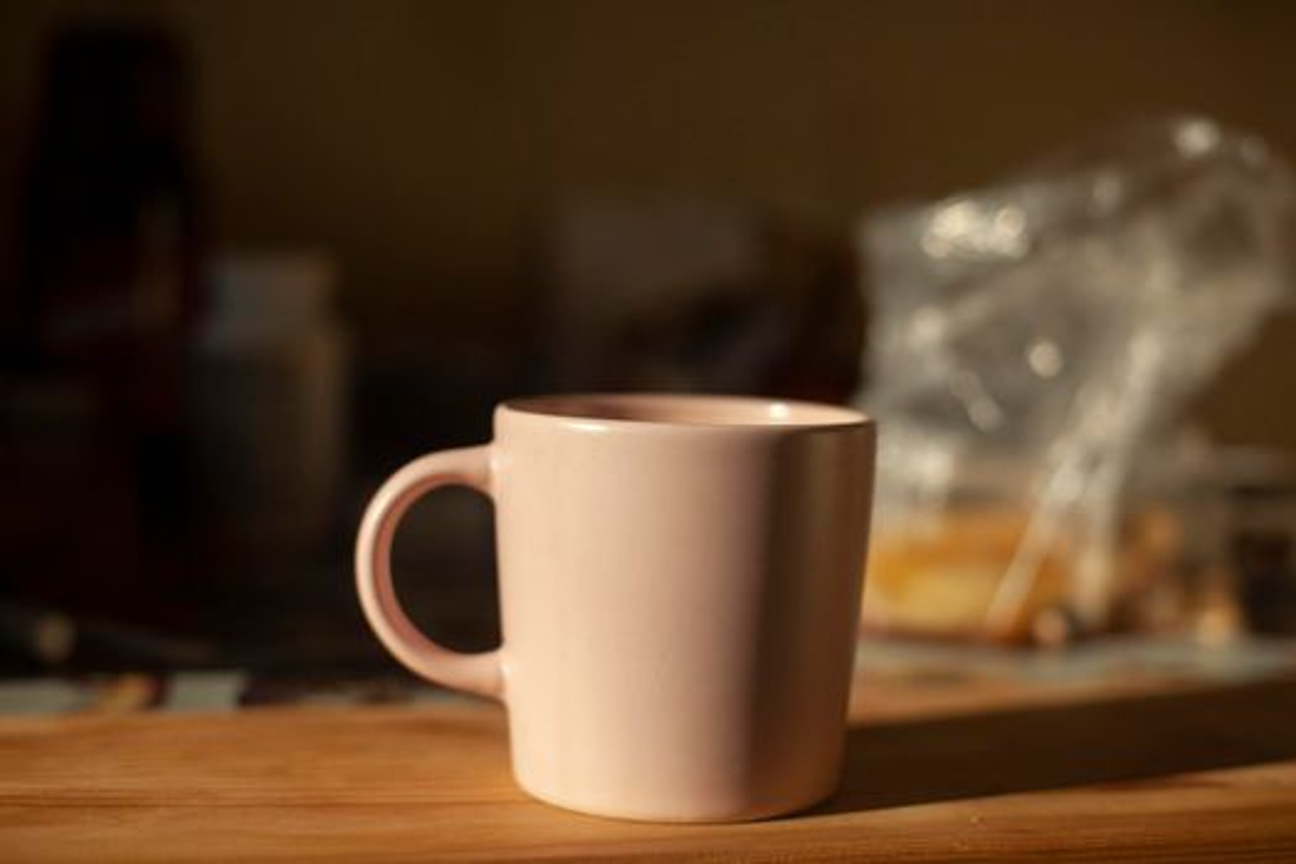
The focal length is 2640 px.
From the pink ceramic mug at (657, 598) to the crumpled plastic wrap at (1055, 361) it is 28.6 cm.
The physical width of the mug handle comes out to 3.5 cm.
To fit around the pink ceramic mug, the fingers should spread 9.4 cm.
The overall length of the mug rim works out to 8.9 cm.
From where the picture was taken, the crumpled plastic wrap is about 81.2 cm away.
